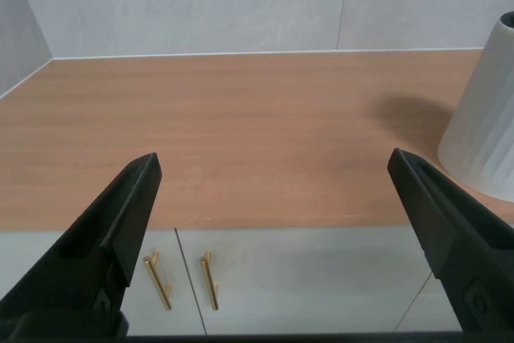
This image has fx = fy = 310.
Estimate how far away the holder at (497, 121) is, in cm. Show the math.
Real span ≈ 21.4 cm
Edges: (497, 21), (497, 198)
Apparent span = 198 - 21 = 177 px
Distance = focal length * real span / apparent span = 310 * 21.4 / 177 = 37.5 cm
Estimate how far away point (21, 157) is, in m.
0.501
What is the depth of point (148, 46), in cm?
81.3
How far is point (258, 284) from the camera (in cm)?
50.5
